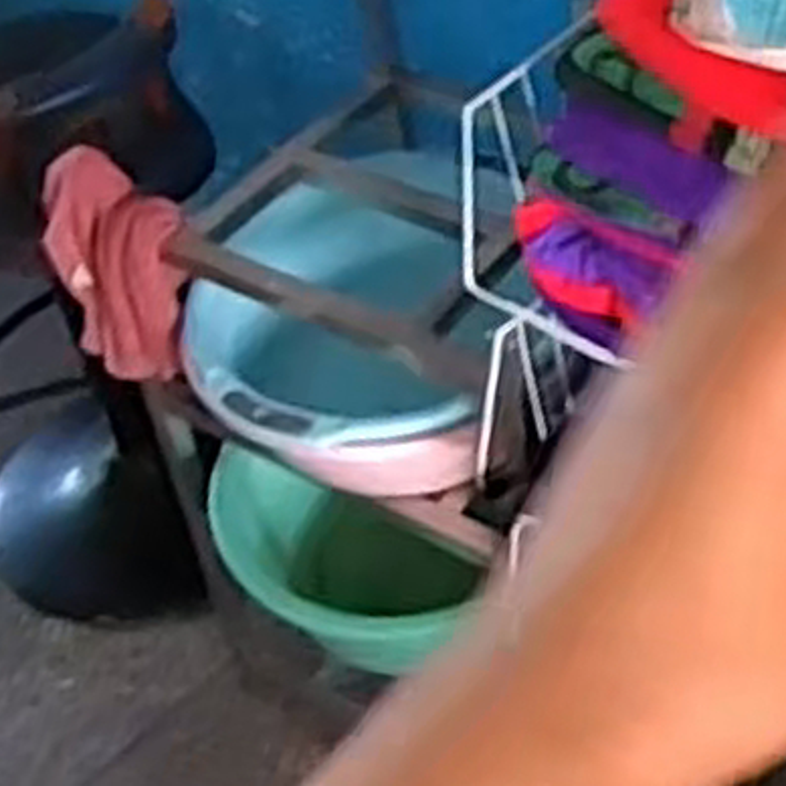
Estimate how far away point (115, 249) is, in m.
1.25
